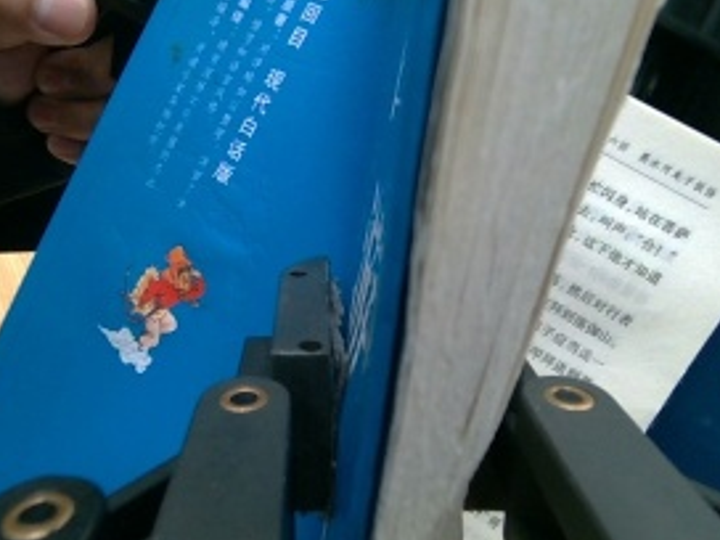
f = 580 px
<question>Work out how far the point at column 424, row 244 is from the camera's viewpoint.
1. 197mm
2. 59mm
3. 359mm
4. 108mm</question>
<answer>2</answer>
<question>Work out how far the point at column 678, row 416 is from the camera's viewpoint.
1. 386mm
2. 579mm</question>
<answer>1</answer>
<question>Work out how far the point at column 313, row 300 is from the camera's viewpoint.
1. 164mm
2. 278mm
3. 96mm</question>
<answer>3</answer>
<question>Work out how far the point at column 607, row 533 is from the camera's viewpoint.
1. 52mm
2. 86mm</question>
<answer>1</answer>
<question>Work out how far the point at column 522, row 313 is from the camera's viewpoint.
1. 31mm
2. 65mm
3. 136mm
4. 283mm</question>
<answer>2</answer>
